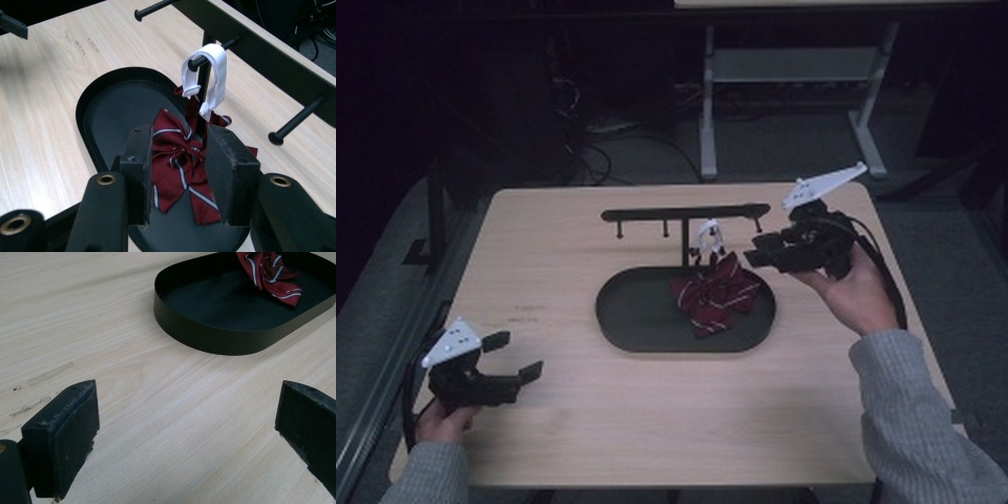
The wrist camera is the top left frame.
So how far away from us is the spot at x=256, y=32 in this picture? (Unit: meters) roughly 0.46 m
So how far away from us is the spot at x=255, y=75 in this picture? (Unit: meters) roughly 0.40 m
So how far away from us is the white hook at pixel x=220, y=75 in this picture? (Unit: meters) roughly 0.16 m
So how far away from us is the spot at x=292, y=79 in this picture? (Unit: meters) roughly 0.14 m
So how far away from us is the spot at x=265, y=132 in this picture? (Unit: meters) roughly 0.33 m
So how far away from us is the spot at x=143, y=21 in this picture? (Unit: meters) roughly 0.49 m
